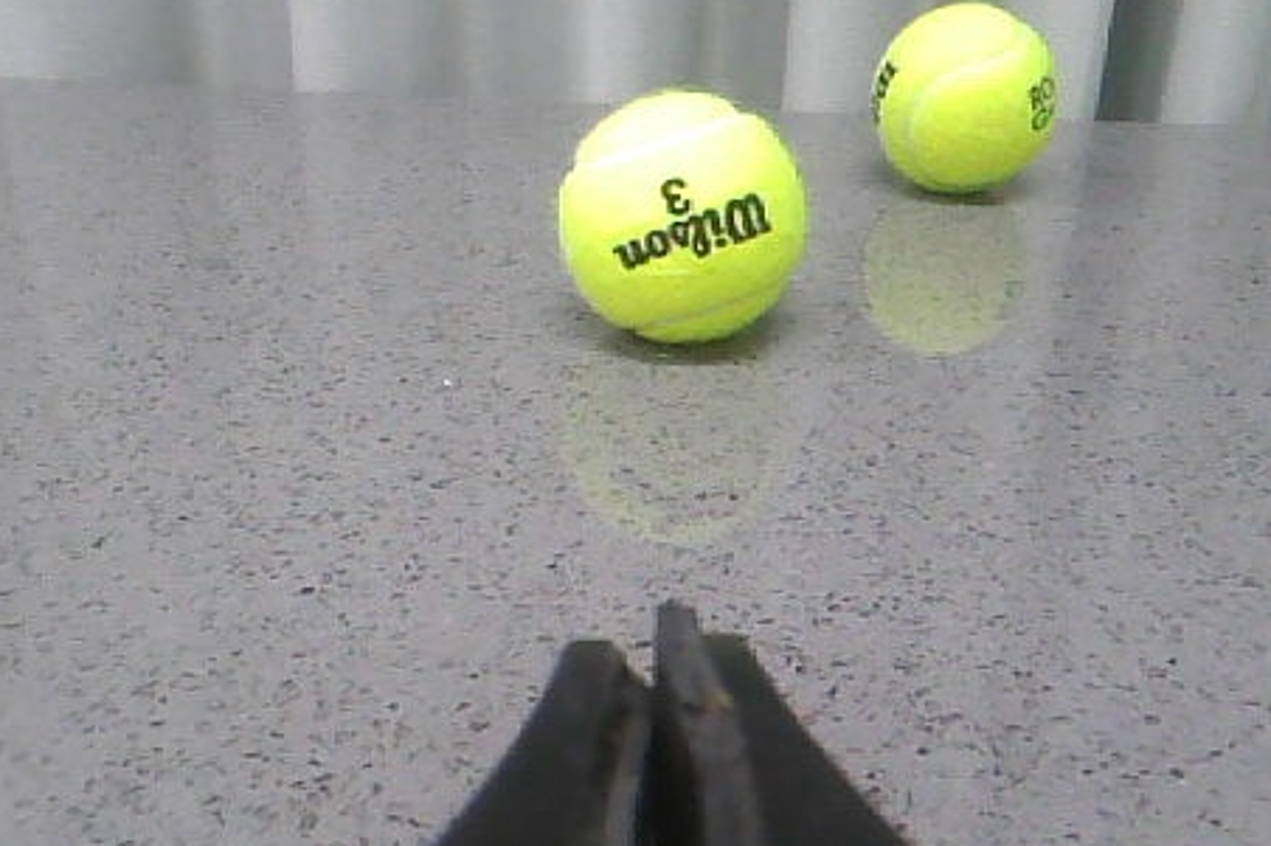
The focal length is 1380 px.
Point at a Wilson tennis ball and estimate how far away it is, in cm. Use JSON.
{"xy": [679, 217], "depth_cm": 34.6}
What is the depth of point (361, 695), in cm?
23.9
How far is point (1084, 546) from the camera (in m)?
0.29
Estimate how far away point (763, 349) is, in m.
0.38
